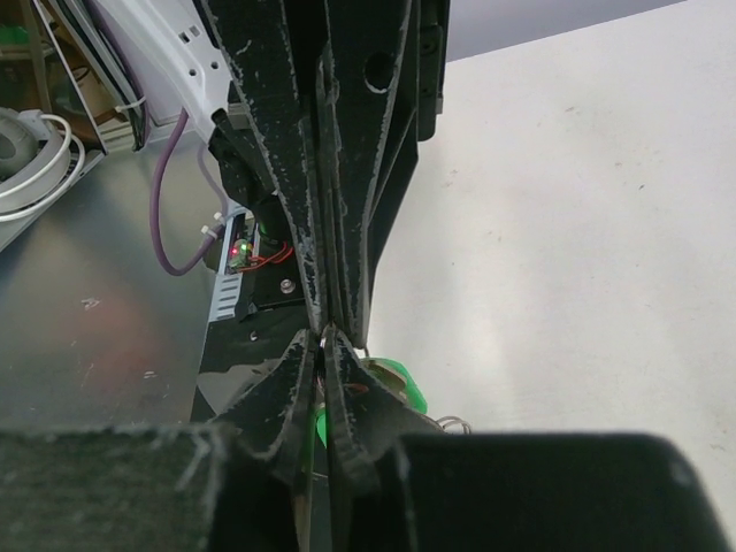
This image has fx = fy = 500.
In this photo, does the surface at (x=675, y=317) lie less than 0.2 m from the point the shot was taken from?
=> No.
In this photo, does the surface at (x=469, y=328) lie less than 0.6 m from the point the shot was taken from?
=> Yes.
In this photo, does the surface at (x=656, y=239) lie less than 0.3 m from the point the shot was taken from?
=> No.
In this photo, does the surface at (x=545, y=398) lie less than 0.7 m from the point the shot was taken from?
=> Yes.
